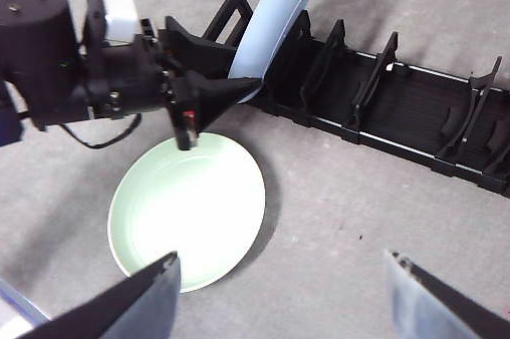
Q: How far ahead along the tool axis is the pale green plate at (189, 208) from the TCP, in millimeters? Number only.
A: 392
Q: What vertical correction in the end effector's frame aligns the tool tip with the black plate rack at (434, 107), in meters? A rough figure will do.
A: 0.04 down
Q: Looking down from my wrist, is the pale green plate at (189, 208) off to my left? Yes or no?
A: yes
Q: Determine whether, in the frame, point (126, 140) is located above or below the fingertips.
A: above
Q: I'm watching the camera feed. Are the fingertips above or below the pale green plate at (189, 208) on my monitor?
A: below
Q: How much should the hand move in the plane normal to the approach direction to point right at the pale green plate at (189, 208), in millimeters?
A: 125 to the left, 167 down
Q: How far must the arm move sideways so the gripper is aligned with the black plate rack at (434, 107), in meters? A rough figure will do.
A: 0.17 to the right
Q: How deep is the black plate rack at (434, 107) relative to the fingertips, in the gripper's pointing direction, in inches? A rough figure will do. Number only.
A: 16
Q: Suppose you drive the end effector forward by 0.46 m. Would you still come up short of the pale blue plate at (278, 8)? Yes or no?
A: no
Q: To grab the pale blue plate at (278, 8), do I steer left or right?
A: left
